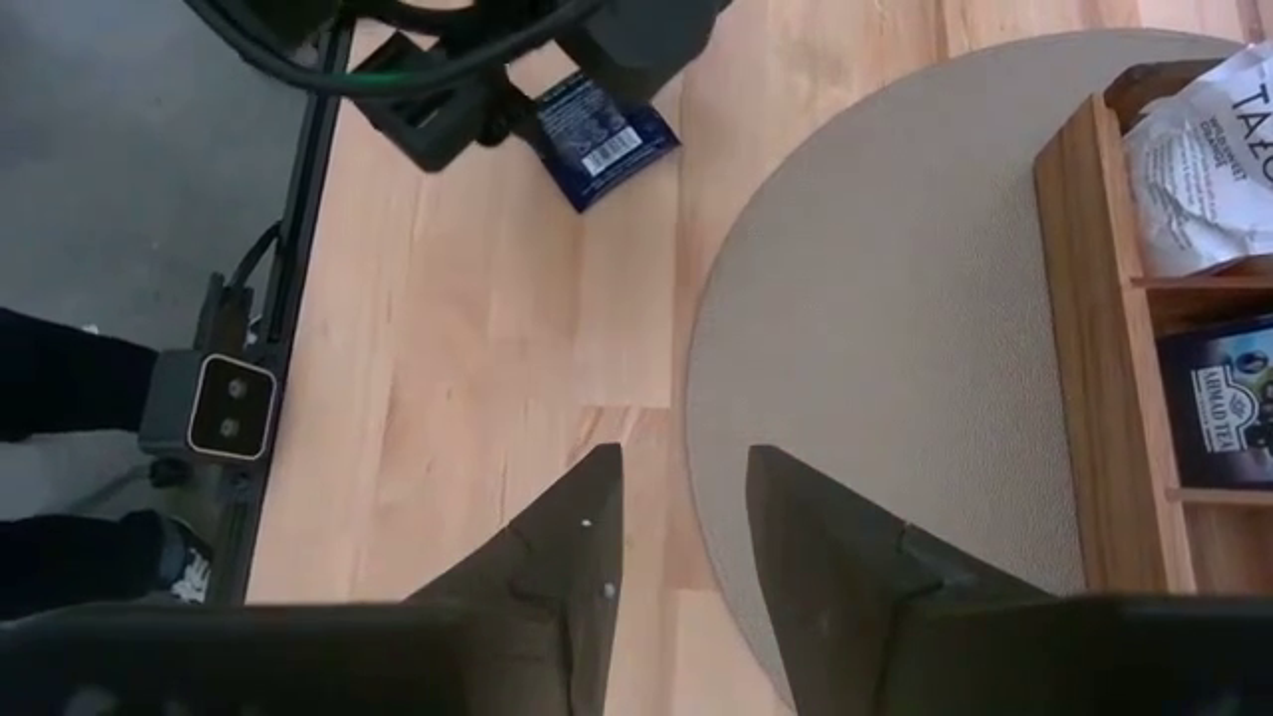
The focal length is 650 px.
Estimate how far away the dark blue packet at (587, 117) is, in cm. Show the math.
Actual size ≈ 5.9 cm
Edges: (563, 82), (628, 177)
Size in pixels = √((628 − 563)² + (177 − 82)²) = 115 px
Distance = focal length × actual size ÷ size in pixels = 650 × 5.9 ÷ 115 = 33.3 cm
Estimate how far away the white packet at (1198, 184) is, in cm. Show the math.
Actual size ≈ 6.9 cm
Edges: (1198, 80), (1198, 269)
Size in pixels = 269 − 80 = 189 px
Distance = focal length × actual size ÷ size in pixels = 650 × 6.9 ÷ 189 = 23.7 cm
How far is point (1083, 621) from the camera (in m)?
0.04
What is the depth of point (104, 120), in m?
1.50
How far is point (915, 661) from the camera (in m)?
0.06
